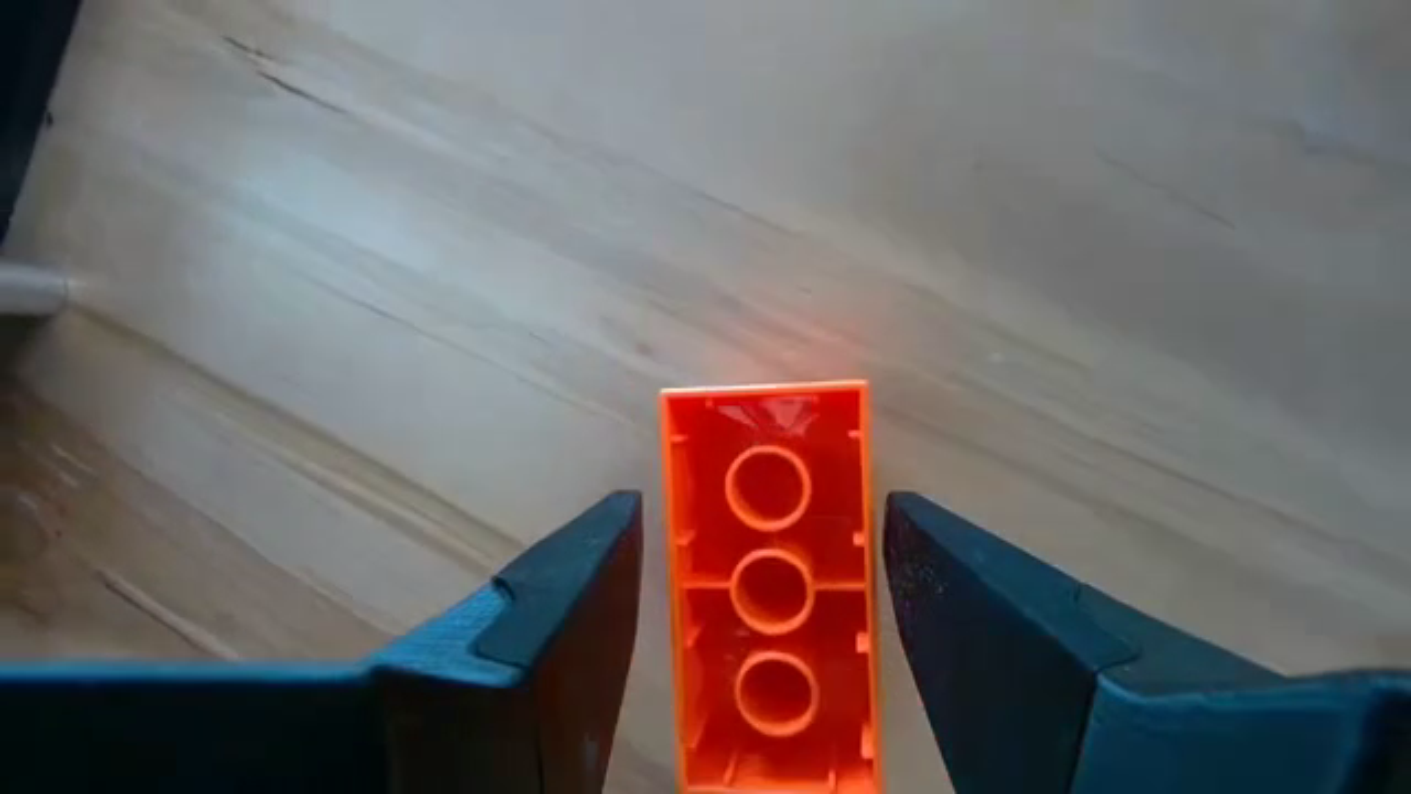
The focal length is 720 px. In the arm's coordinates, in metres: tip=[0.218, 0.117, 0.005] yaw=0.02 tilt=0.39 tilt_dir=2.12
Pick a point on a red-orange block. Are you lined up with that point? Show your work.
Red-orange block: at (768, 585)
Where the gripper would land: (778, 524)
Gap right in the image ≈ -0.001 m
Gap up in the image ≈ -0.011 m
Image right, in the arm's axes = (cos(yaw), sin(yaw)) = (cos(0.02), sin(0.02)) = (1.000, 0.020)
Image up, in the arm's axes = (-sin(yaw), cos(yaw)) = (-0.020, 1.000)
Move = gap right × image right + gap up × image up = -0.001 × (1.000, 0.020) + (-0.011) × (-0.020, 1.000) = (-0.001, -0.011) m
Goal = tip + move = (0.218, 0.117) + (-0.001, -0.011) = (0.217, 0.106) m
Distance to move = √((-0.001)² + (-0.011)²) = 0.011 m
Lined up (within 0.02 m)? 0.011 < 0.02, so yes
